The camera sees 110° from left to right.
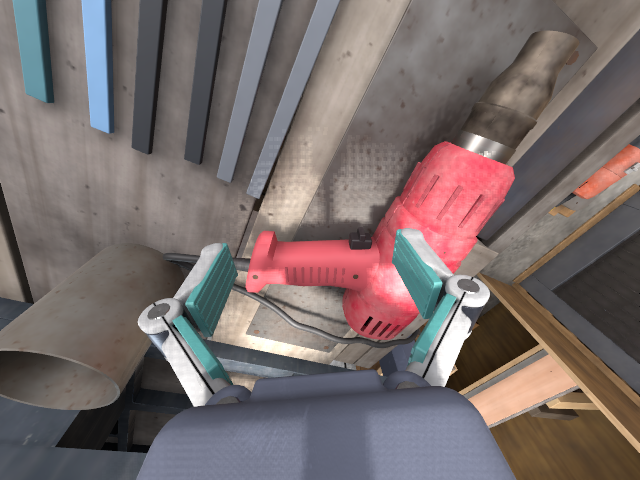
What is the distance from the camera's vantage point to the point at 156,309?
0.291 ft

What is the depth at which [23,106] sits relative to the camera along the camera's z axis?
158 mm

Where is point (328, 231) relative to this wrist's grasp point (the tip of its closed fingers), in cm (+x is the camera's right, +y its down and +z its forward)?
(1.2, -1.6, 8.7)

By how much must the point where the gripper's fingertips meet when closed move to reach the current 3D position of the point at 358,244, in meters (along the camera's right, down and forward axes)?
(0.036, -0.003, 0.050)

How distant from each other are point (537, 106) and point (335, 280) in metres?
0.167

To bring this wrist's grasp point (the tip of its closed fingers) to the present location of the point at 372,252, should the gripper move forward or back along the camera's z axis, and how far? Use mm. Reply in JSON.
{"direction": "forward", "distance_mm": 50}

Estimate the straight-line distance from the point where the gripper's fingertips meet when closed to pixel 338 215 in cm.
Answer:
8.6

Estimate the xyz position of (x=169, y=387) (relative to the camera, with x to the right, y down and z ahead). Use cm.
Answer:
(-25.8, 25.3, 38.7)

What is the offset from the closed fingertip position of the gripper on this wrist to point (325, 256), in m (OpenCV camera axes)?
(0.008, 0.006, 0.050)

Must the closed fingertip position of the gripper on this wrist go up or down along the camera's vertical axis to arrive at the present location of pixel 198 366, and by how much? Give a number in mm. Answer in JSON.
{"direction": "down", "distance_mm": 32}

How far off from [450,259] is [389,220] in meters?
0.052

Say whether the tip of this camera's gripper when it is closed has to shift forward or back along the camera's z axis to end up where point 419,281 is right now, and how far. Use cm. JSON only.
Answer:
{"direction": "back", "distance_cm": 3.1}

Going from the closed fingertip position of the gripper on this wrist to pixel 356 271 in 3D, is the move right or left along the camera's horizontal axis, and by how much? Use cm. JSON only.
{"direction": "right", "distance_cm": 3.4}

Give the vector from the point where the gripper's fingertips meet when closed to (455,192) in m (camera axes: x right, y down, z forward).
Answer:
(0.088, -0.037, 0.004)

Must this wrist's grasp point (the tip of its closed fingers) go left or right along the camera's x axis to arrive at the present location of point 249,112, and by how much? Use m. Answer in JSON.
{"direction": "left", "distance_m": 0.047}

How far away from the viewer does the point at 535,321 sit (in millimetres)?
1124

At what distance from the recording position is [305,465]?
0.132ft

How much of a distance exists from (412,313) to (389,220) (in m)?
0.084

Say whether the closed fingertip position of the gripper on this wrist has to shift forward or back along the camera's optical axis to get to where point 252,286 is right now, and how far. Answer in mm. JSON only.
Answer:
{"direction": "forward", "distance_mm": 57}

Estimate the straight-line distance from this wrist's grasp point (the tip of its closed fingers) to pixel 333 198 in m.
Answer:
0.083
